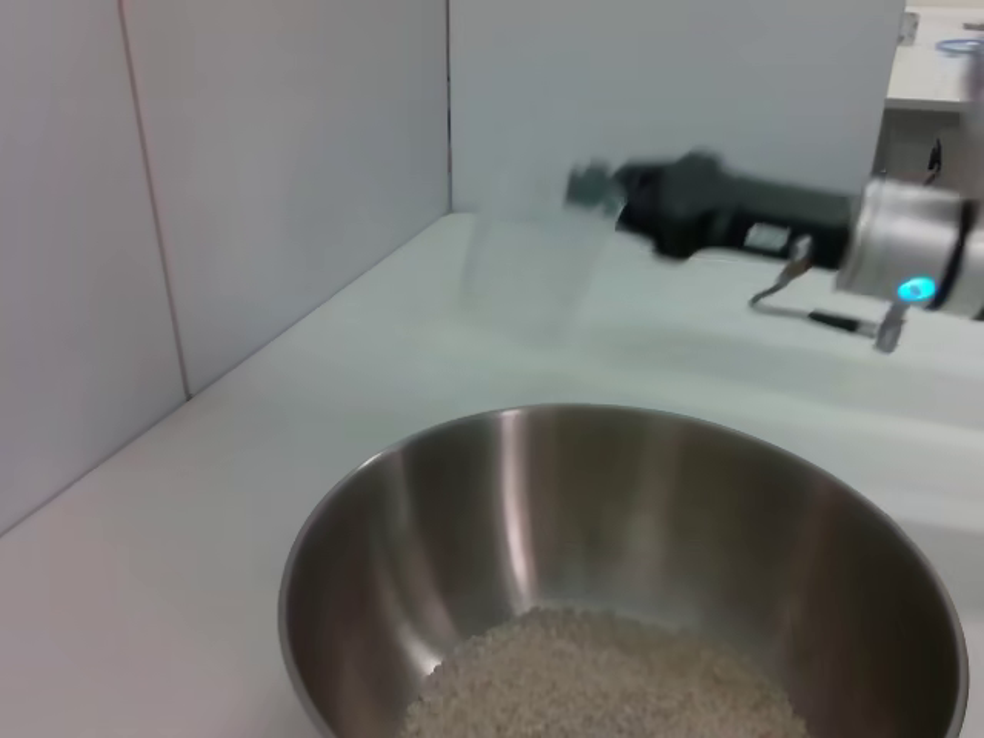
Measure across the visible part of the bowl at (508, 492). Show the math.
Real size: about 21.7 cm
Opposite edges: (285, 571), (934, 571)
Apparent size = 934 - 285 = 649 px
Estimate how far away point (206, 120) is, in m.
0.559
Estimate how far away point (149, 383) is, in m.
0.560
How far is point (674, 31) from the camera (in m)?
0.791
